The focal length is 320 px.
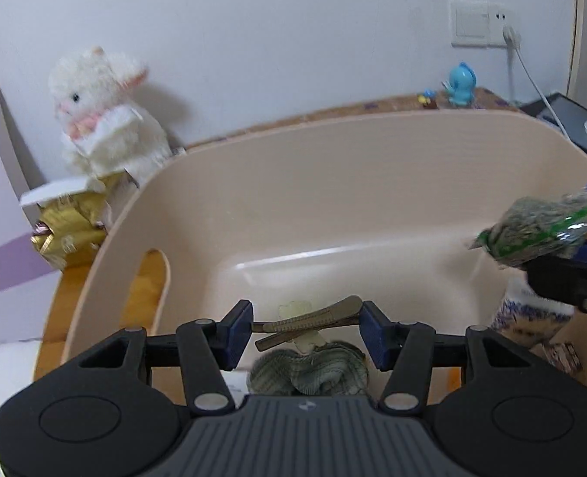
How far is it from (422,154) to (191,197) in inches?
6.97

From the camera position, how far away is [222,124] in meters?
0.501

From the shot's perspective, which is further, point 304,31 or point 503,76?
point 503,76

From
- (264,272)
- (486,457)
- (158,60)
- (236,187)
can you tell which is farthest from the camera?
(158,60)

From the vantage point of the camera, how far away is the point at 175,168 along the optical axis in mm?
219

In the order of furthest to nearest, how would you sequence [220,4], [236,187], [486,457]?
[220,4] > [236,187] > [486,457]

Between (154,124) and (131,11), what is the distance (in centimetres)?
18.4

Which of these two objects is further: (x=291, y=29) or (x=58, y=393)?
(x=291, y=29)

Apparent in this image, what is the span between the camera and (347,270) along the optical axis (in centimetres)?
26.7

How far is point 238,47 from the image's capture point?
1.375 ft

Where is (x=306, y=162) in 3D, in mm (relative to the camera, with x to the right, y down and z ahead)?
(9, -55, 232)

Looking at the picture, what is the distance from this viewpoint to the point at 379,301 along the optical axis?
24.1 cm

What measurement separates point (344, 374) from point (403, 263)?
137mm

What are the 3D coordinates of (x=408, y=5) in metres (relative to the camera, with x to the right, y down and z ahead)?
(0.182, -0.377, 0.399)

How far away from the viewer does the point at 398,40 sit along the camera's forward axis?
44.2 centimetres

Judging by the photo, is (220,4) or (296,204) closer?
(296,204)

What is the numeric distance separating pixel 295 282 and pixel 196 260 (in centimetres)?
8.5

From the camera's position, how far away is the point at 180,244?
9.33 inches

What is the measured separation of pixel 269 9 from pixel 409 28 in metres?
0.234

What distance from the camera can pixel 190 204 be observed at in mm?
239

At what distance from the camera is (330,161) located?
0.758 feet

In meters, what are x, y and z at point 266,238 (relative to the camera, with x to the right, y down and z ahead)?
(-0.023, 0.000, 0.277)

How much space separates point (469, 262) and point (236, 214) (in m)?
0.200
